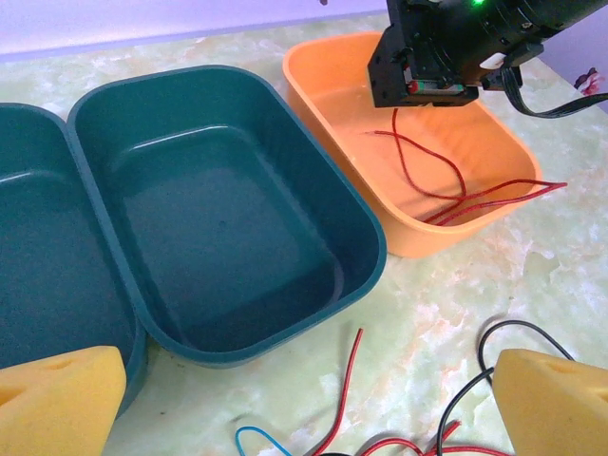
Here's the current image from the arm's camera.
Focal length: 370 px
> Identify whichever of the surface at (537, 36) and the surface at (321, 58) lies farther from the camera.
The surface at (321, 58).
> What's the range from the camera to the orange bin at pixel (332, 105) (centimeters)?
41.7 centimetres.
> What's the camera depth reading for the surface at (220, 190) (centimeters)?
33.1 centimetres.
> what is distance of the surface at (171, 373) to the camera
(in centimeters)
24.9 centimetres.
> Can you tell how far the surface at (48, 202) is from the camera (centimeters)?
29.8 centimetres.
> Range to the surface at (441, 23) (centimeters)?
23.3 centimetres.
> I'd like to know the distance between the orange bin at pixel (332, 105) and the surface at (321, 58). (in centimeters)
5.3 centimetres.
